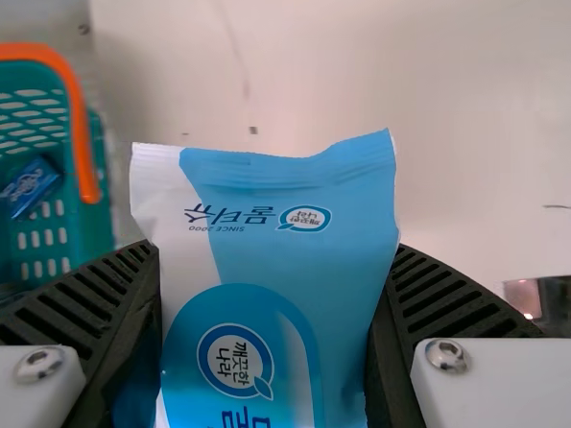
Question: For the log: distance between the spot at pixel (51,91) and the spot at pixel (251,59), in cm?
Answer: 17.9

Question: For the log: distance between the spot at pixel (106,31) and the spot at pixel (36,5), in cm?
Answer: 14.4

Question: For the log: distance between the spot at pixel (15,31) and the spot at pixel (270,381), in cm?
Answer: 47.4

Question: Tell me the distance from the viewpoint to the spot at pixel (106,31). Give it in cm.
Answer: 32.4

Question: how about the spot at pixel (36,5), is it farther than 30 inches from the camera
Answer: No.

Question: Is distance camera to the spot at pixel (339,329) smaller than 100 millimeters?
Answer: Yes.

